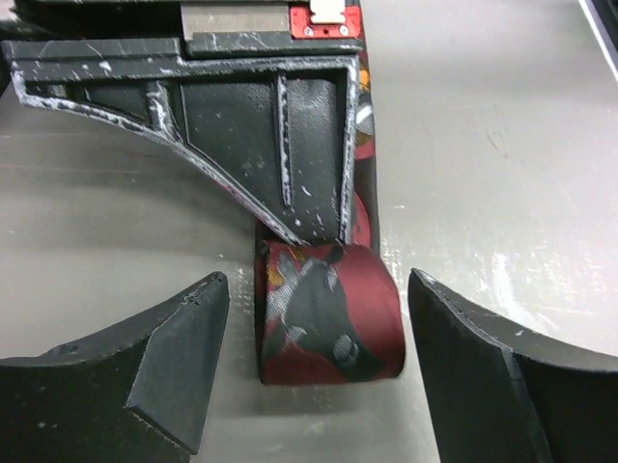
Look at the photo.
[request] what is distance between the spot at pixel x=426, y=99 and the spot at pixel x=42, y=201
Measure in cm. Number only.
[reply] 20.2
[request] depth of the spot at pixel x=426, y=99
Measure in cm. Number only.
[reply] 21.8
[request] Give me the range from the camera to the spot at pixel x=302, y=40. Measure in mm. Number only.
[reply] 106
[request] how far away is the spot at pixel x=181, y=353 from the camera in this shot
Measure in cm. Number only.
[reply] 10.1
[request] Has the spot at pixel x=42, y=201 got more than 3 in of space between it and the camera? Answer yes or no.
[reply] yes
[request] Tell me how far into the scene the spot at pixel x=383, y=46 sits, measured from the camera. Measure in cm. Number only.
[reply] 23.1
